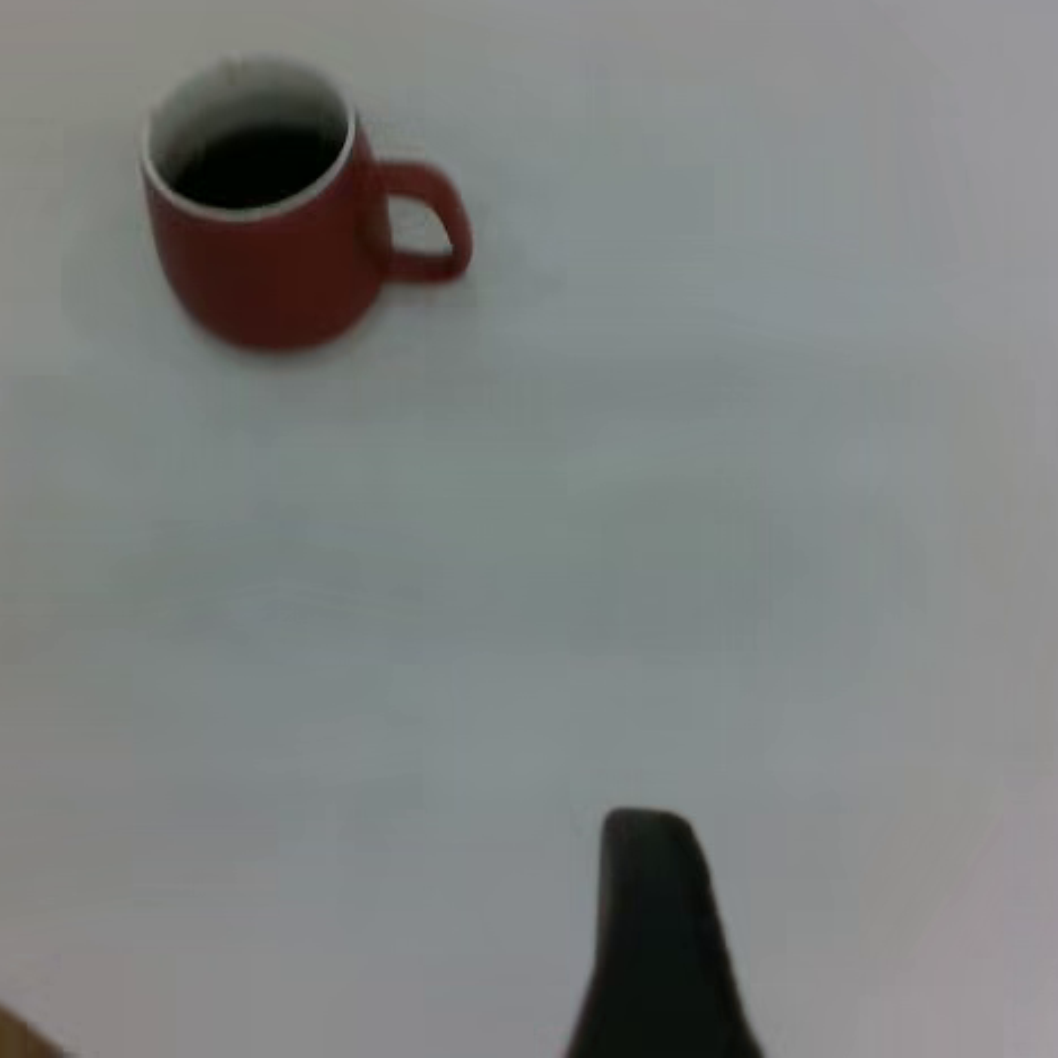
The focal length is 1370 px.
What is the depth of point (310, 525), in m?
0.536
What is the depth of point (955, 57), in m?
0.642
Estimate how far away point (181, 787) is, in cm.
49.0
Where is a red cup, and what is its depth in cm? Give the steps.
Location: (276, 276)
Opposite edges: (227, 62), (354, 322)
Size in the image = √((354 − 227)² + (322 − 62)²) = 289 px
True size ≈ 11.1 cm
Distance = focal length × true size / size in the image = 1370 × 11.1 / 289 = 52.6 cm
